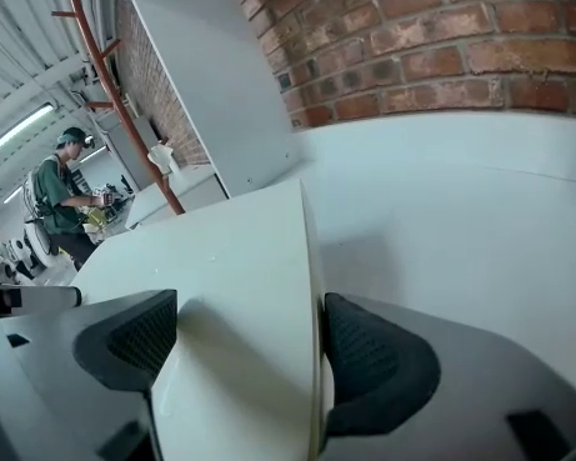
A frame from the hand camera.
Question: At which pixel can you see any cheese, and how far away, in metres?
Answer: no cheese visible

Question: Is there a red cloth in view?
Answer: no

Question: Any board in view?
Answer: yes

